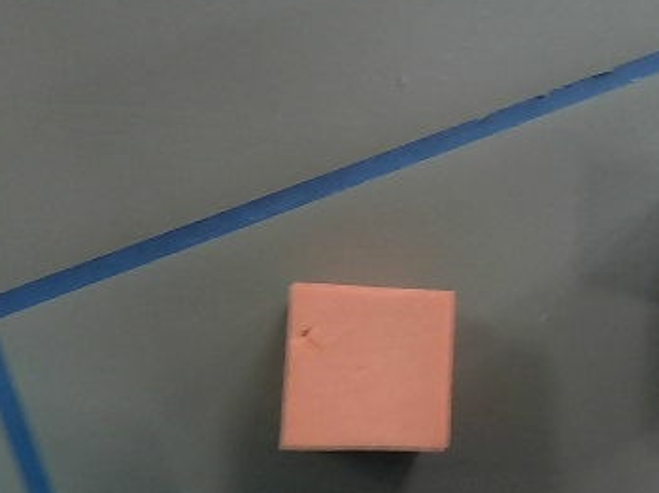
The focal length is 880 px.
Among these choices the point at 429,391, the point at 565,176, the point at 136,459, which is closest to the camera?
the point at 429,391

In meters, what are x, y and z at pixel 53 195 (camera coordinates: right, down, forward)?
(-0.117, -0.022, 0.386)

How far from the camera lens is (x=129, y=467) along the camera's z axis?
37.5cm

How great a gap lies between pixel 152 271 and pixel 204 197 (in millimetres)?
39

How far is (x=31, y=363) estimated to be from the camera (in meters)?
0.38

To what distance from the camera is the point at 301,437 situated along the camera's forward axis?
32.3 cm

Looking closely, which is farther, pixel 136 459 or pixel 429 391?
pixel 136 459

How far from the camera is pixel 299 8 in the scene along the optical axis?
404mm

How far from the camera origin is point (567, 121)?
40.6cm

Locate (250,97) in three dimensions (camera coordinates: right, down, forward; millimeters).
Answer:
(-35, -66, 397)

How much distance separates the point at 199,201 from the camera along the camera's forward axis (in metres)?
0.39

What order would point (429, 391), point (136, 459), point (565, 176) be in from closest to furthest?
point (429, 391) → point (136, 459) → point (565, 176)

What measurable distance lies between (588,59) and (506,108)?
4.7 cm

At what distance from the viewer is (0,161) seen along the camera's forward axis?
0.39 m

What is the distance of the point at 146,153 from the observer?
391 mm

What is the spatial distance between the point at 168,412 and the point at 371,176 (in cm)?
13.5

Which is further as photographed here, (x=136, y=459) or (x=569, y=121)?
(x=569, y=121)

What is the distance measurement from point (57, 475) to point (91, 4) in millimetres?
202

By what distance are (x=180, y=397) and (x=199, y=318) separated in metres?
0.04

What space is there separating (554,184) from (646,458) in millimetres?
133

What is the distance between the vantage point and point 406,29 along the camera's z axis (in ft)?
1.33

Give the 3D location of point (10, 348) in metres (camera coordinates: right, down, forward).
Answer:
(-0.132, 0.043, 0.378)
